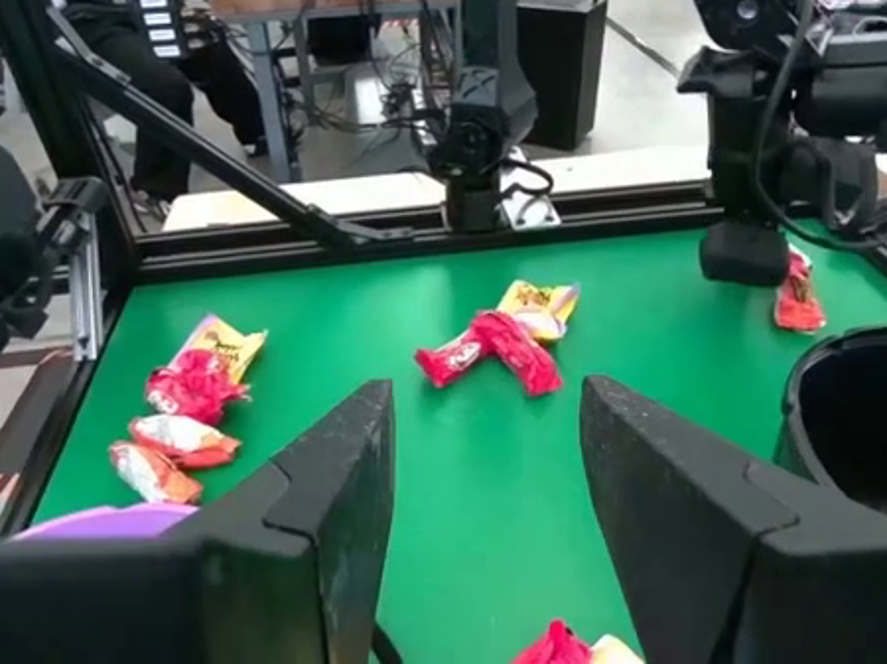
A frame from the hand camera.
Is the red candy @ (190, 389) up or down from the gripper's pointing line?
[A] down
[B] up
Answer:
A
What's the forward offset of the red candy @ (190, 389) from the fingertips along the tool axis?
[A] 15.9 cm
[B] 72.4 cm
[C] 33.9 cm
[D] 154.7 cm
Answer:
C
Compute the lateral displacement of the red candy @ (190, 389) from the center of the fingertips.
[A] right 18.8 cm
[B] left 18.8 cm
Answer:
B
